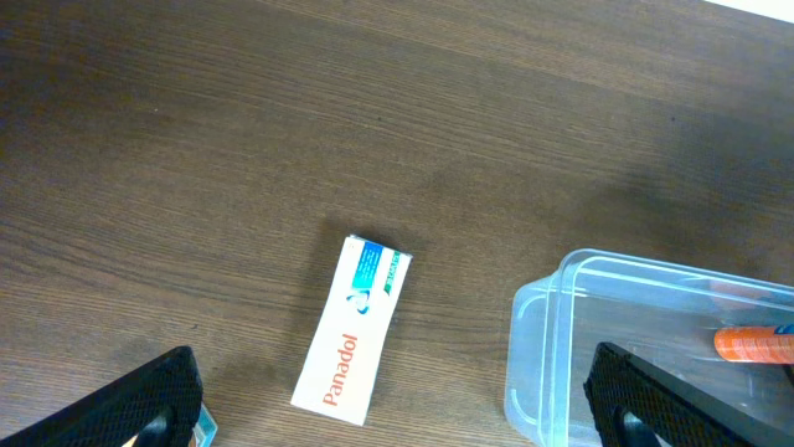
- If a spotlight crossed the photo starting at the right edge, would it light the orange bottle at (762, 345) before or after lighting the centre?
= before
- Where, left or right, would the orange bottle at (762, 345) be in a top-bottom flipped copy of the picture?
= right
